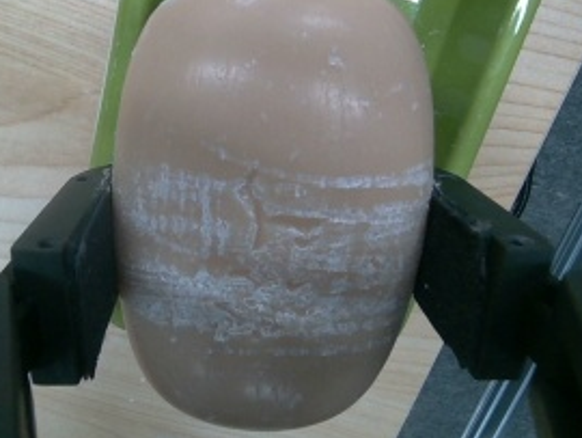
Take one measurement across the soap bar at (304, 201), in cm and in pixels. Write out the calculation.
True size ≈ 5.3 cm
Edge pixels: (112, 183), (425, 213)
Size in the image = sqrt((425 - 112)^2 + (213 - 183)^2) = 314 px
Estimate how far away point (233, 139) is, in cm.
6.7
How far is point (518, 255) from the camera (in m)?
0.067
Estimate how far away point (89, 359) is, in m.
0.072
